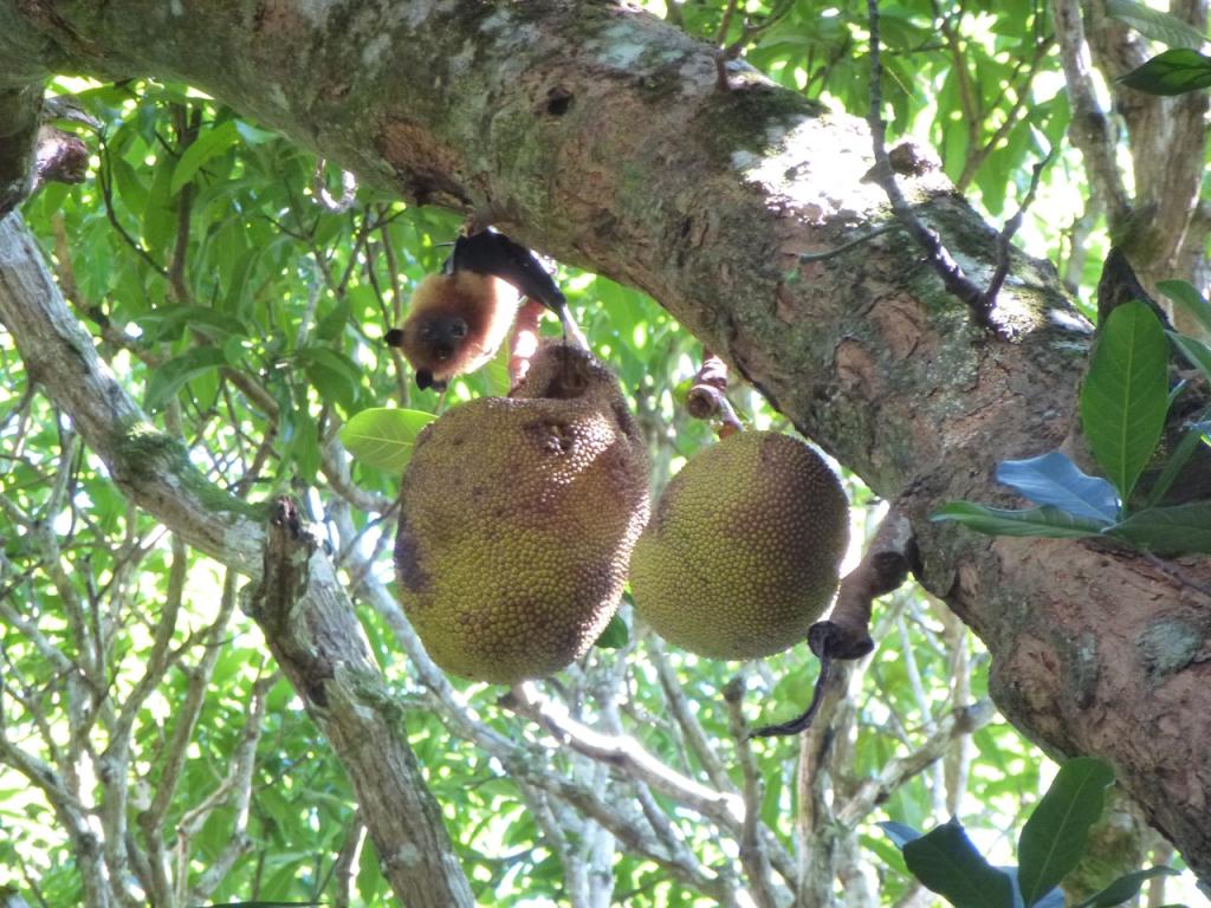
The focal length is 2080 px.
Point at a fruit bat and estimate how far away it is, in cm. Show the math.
Position in the image: (471, 307)
Edges: (408, 361), (532, 254)
Span in pixels = sqrt((532 - 408)^2 + (361 - 254)^2) = 164 px
Actual span ≈ 16.4 cm
Distance from the camera = focal length * actual span / span in pixels = 2080 * 16.4 / 164 = 208.0 cm
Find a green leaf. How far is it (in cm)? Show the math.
Position in the image: (1126, 395)
Edges: (1124, 504), (1133, 303)
Span in pixels = sqrt((1133 - 1124)^2 + (504 - 303)^2) = 201 px
Actual span ≈ 12.5 cm
Distance from the camera = focal length * actual span / span in pixels = 2080 * 12.5 / 201 = 129.4 cm
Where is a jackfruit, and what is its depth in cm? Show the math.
Position in the image: (523, 520)
Edges: (465, 675), (587, 351)
Span in pixels = sqrt((587 - 465)^2 + (675 - 351)^2) = 346 px
Actual span ≈ 31.1 cm
Distance from the camera = focal length * actual span / span in pixels = 2080 * 31.1 / 346 = 187.0 cm
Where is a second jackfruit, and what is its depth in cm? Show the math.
Position in the image: (743, 549)
Edges: (677, 643), (810, 449)
Span in pixels = sqrt((810 - 677)^2 + (643 - 449)^2) = 235 px
Actual span ≈ 20.3 cm
Distance from the camera = focal length * actual span / span in pixels = 2080 * 20.3 / 235 = 179.7 cm
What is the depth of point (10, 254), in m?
2.503
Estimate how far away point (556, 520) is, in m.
1.853
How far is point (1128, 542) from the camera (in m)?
1.257
